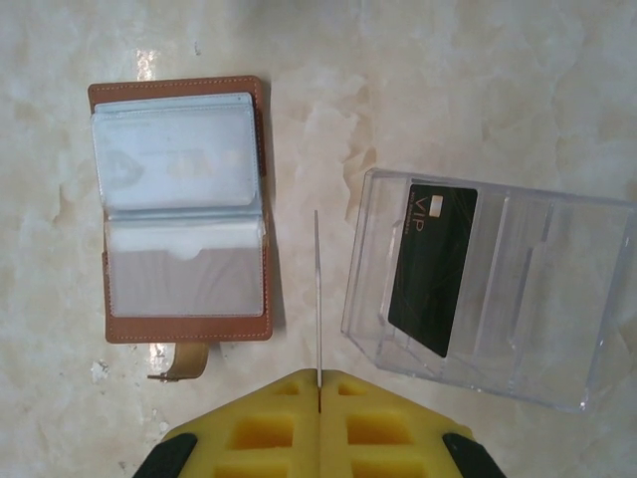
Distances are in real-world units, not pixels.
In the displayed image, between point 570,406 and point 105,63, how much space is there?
365 mm

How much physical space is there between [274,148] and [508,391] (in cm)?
21.5

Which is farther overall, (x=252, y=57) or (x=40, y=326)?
(x=40, y=326)

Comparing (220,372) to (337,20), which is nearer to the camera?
(337,20)

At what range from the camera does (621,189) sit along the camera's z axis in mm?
232

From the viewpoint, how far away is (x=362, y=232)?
9.54 inches

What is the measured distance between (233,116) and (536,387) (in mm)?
254

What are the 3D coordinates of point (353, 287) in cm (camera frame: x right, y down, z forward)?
(2.2, 2.8, 24.7)

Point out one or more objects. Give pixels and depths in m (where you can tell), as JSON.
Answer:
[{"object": "dark credit card", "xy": [433, 267], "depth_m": 0.207}, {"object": "clear plastic tray", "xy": [542, 299]}, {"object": "card holder", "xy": [179, 210], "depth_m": 0.233}]

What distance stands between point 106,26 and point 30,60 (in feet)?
0.171

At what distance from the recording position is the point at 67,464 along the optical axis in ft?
0.895

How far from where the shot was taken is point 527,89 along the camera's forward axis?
0.745 ft

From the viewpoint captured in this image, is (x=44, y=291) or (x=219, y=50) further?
(x=44, y=291)

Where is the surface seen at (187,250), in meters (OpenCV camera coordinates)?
(-0.079, 0.004, 0.237)

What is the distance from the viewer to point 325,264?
0.808ft

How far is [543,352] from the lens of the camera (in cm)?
24.8

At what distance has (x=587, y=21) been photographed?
0.221 m

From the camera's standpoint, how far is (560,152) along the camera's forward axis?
231mm
